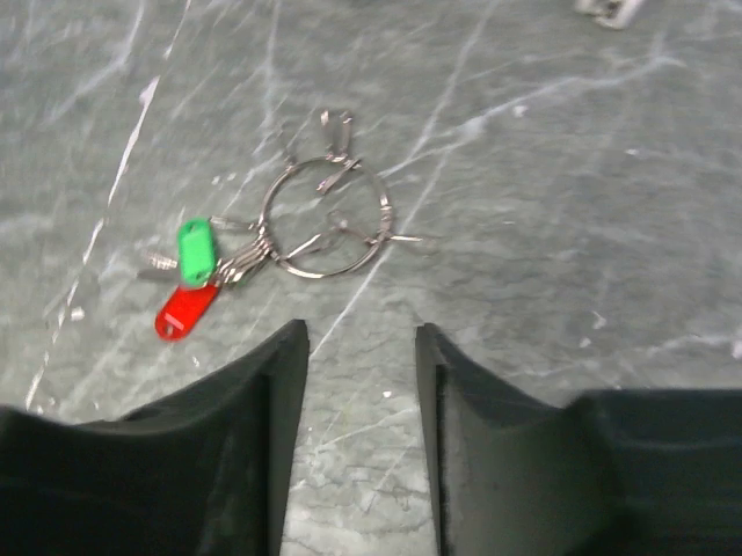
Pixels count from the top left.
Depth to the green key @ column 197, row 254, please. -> 0.281 metres
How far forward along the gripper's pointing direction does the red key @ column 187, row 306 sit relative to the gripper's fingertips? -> 0.079 metres
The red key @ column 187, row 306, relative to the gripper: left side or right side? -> left
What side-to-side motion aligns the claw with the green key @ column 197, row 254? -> left by 0.110 metres
